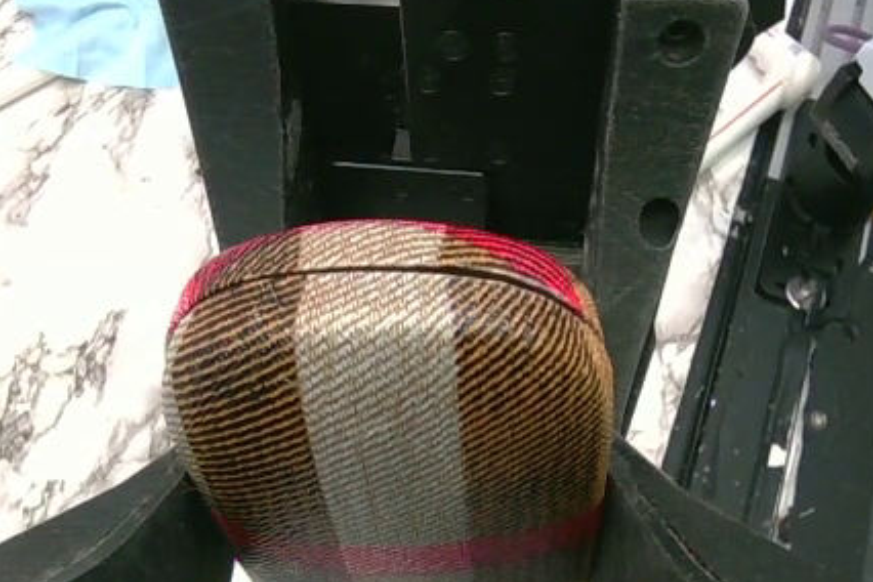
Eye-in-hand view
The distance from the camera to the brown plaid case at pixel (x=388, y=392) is 93 mm.
